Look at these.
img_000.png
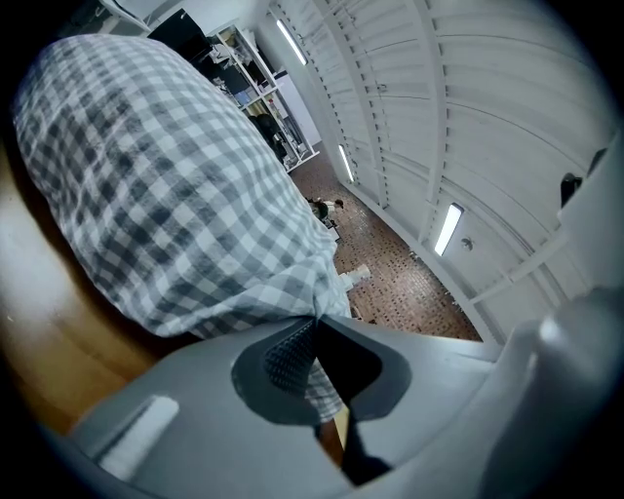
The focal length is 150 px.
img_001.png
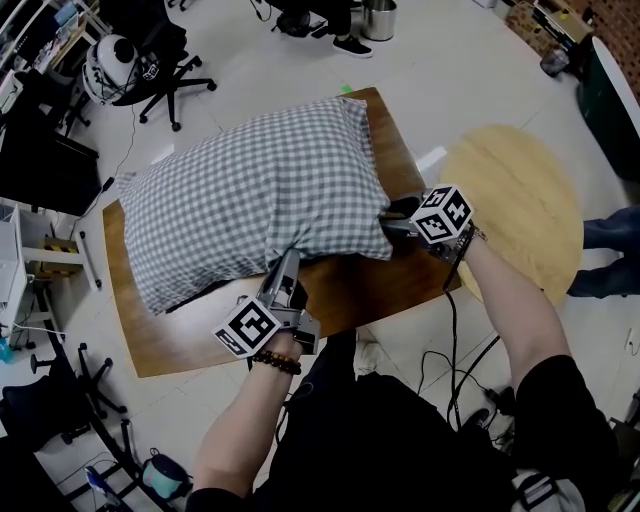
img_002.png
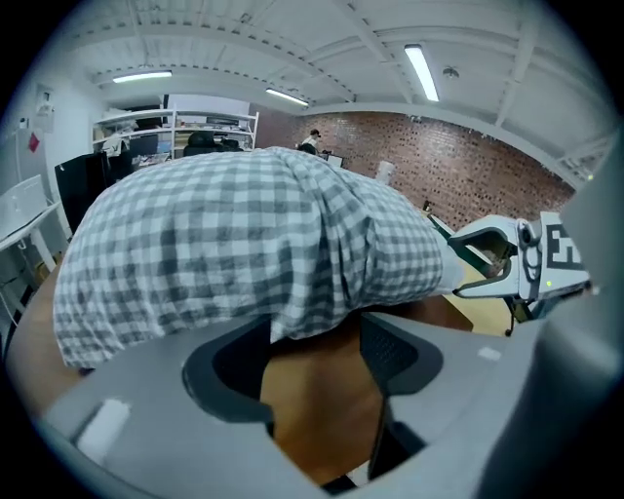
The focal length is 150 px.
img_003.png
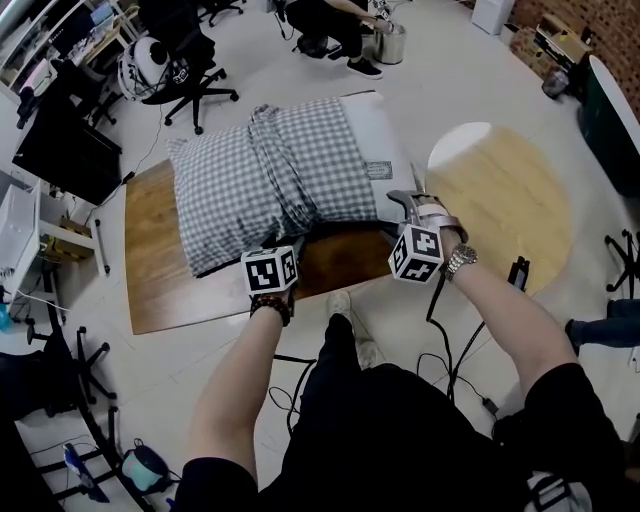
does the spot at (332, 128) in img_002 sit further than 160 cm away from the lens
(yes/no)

yes

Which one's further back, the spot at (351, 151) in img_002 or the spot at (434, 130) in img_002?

the spot at (351, 151) in img_002

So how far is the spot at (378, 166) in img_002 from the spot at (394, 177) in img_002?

~41 cm

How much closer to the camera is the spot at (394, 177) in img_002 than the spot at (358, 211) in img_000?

149 cm

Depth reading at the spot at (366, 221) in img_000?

~373 cm

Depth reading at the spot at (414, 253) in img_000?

~284 cm

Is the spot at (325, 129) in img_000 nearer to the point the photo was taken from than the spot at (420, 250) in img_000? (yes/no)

no

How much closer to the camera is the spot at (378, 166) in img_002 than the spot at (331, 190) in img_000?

223 cm

